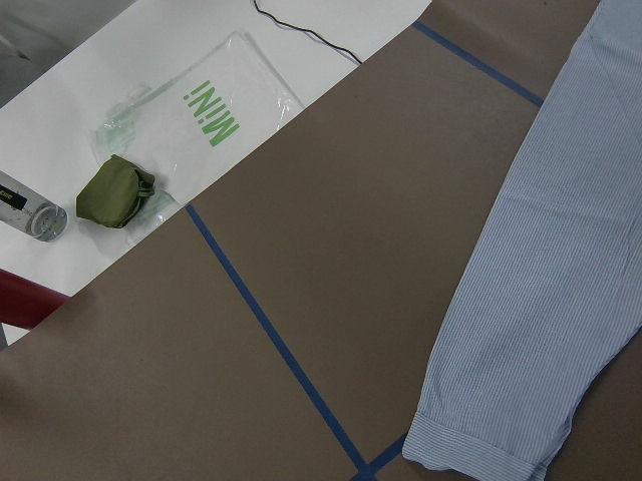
Query: Confirm or deny: the green pouch is wider than 9 inches. Answer in JSON.
Result: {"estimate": false}
Query: If I'm looking through this camera, how far away is the green pouch? (in inches) Answer in JSON.
Result: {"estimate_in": 30.6}
